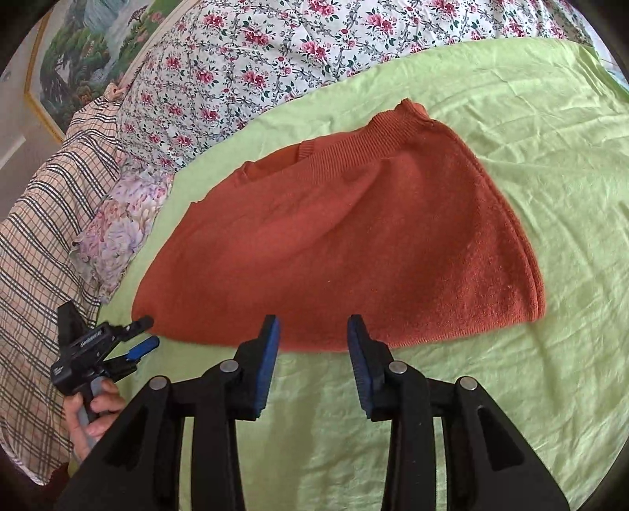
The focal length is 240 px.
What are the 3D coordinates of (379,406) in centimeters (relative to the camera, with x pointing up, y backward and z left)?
(-4.7, -6.4, -2.1)

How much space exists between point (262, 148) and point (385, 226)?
34.1 centimetres

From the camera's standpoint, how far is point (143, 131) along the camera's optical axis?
0.514 meters

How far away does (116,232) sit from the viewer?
55.1 cm

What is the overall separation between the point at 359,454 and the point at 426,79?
44.5 cm

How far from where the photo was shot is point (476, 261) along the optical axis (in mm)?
116

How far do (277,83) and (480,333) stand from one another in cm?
54.0

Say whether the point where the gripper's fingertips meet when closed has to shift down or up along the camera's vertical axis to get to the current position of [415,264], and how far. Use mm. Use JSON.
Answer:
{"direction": "up", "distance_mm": 33}

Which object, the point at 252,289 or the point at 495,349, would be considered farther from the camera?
the point at 252,289

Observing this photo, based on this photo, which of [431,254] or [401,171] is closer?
[431,254]

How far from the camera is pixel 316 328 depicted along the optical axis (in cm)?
16.2

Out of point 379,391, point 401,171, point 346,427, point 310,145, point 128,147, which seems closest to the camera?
point 379,391

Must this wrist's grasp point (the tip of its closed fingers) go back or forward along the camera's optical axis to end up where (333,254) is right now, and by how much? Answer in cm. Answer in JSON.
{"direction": "forward", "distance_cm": 5.9}

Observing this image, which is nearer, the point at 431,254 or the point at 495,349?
the point at 495,349

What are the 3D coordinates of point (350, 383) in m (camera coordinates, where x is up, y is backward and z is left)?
(-0.075, -0.132, -0.024)

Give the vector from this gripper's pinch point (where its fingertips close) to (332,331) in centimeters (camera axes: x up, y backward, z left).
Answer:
(-1.1, -2.6, -1.3)

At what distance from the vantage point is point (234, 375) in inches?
2.82

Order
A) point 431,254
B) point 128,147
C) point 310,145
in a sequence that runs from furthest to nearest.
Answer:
point 128,147 > point 310,145 > point 431,254

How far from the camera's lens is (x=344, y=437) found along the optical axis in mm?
111

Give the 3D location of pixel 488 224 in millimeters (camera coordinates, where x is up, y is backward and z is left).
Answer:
(21, -119, -109)

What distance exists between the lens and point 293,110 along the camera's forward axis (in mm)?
413

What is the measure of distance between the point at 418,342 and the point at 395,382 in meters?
0.059

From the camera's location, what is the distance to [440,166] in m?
0.171

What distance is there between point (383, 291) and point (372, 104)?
30.8cm

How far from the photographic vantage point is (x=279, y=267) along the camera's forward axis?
8.17 inches

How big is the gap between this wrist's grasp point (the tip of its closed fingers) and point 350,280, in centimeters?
4.9

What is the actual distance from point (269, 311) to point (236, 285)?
0.048m
